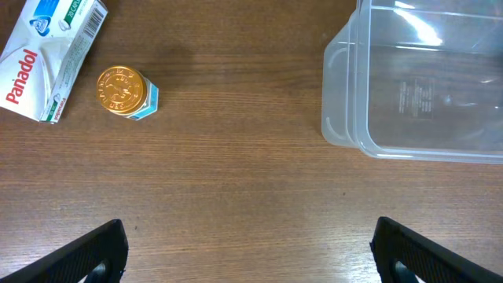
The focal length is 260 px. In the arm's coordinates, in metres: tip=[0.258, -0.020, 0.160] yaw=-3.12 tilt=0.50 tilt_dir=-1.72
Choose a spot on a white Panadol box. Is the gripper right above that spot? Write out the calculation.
White Panadol box: at (58, 24)
Going straight down, the gripper lands at: (236, 179)
Offset right in the picture ≈ -0.160 m
Offset up in the picture ≈ 0.139 m
Picture right, in the arm's axes = (cos(yaw), sin(yaw)) = (cos(-3.12), sin(-3.12)) = (-1.000, -0.022)
Picture up, in the arm's axes = (-sin(yaw), cos(yaw)) = (0.022, -1.000)
Move = offset right × picture right + offset up × picture up = -0.160 × (-1.000, -0.022) + 0.139 × (0.022, -1.000) = (0.163, -0.135) m
Target = tip + move = (0.258, -0.020) + (0.163, -0.135) = (0.421, -0.155) m
Length of the move = √(0.163² + (-0.135)²) = 0.212 m
Lined up (within 0.02 m)? 0.212 ≥ 0.02, so no
